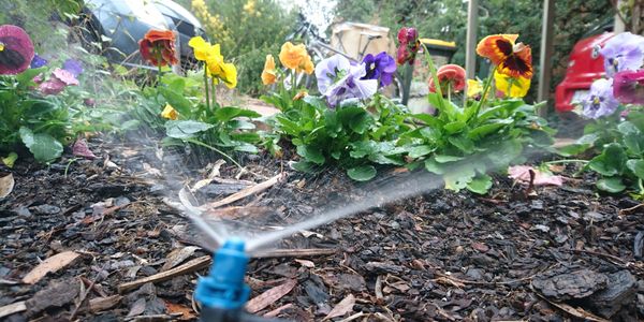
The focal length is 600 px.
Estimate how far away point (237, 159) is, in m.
0.591
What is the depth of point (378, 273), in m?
0.411
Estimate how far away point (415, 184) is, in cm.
54.3
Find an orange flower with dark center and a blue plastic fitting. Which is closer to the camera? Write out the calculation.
Orange flower with dark center: pixel (508, 55), depth ≈ 52.9 cm
Blue plastic fitting: pixel (225, 278), depth ≈ 22.0 cm
Compare the depths: 22.0 < 52.9
Closer: blue plastic fitting
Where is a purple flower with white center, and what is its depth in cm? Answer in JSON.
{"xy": [344, 81], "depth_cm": 54.2}
